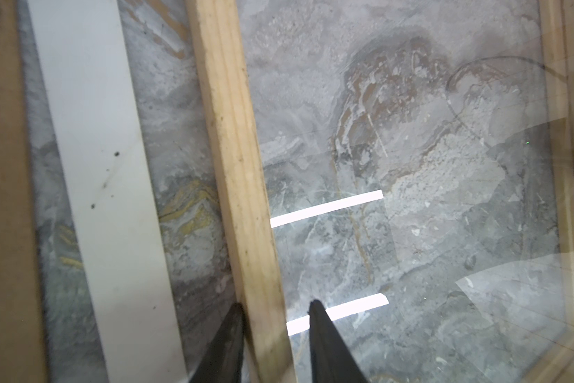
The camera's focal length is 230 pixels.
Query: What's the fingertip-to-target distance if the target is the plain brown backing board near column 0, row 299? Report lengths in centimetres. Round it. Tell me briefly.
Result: Around 9 centimetres, I'd say.
